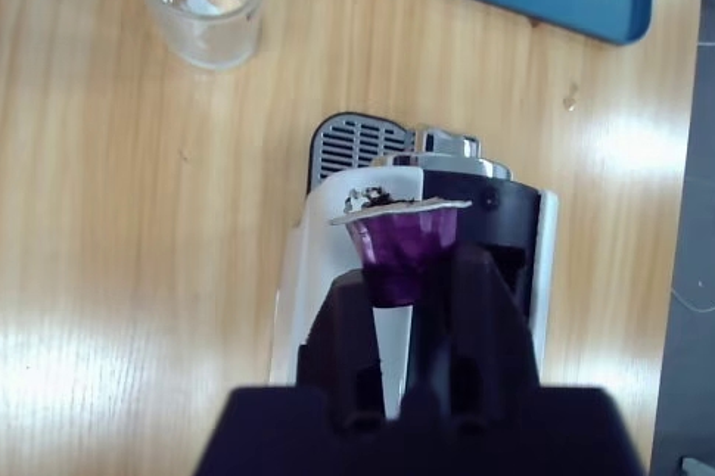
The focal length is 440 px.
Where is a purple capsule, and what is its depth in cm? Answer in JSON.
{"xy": [404, 245], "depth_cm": 11.3}
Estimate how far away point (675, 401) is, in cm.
156.7
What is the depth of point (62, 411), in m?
0.29
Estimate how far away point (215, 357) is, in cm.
32.7
